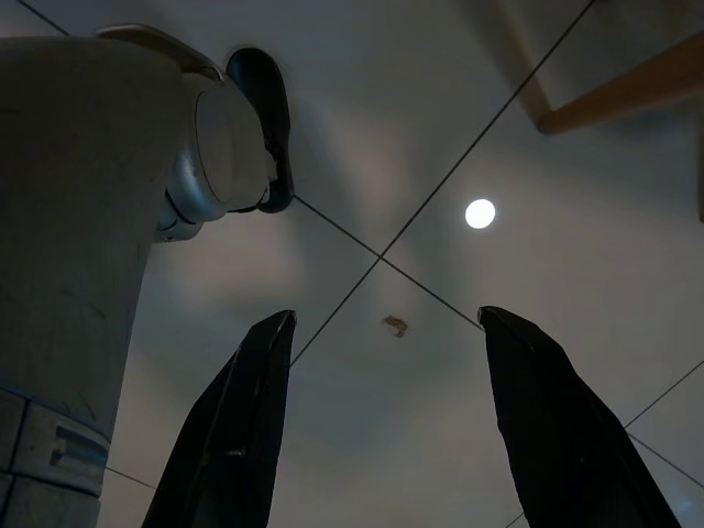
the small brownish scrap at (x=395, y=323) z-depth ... 69.5 centimetres
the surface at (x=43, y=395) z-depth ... 8.9 centimetres
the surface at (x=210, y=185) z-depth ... 22.7 centimetres
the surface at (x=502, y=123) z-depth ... 60.3 centimetres
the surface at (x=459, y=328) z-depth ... 70.1 centimetres
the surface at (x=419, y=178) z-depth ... 61.8 centimetres
